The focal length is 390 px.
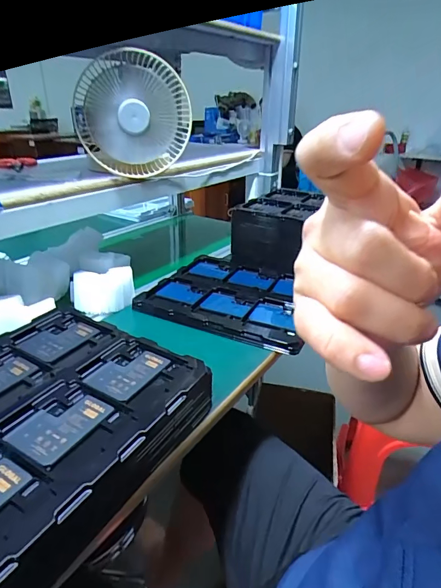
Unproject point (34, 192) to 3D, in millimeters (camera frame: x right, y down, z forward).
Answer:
(-281, -153, 586)

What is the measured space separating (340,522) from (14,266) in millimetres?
671

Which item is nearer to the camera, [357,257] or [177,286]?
[357,257]

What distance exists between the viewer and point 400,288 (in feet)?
0.467

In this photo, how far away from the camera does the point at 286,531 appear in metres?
0.490

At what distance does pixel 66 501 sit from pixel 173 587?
78.0cm

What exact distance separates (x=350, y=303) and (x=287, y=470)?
0.524 m

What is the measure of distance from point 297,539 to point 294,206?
2.246 ft

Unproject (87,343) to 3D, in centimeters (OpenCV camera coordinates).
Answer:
(-18.3, 6.8, 53.1)

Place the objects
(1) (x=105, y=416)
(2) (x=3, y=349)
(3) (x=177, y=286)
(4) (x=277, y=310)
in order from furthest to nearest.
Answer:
(3) (x=177, y=286) → (4) (x=277, y=310) → (2) (x=3, y=349) → (1) (x=105, y=416)

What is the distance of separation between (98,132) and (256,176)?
1.579 ft

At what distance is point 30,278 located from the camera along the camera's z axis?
0.730 m

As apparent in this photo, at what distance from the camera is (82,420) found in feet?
1.337

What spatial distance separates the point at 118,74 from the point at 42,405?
552 mm

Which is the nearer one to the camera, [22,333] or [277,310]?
[22,333]

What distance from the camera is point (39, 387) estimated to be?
0.449 m

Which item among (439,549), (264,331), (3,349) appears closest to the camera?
(439,549)

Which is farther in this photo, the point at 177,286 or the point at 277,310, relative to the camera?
the point at 177,286

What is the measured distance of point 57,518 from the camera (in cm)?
30.9

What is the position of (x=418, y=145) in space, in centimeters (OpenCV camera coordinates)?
(120.9, -90.2, 236.3)

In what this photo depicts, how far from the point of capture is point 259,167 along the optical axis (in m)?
1.055

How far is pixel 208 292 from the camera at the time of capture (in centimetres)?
76.4

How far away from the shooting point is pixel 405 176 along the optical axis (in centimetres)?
246.3
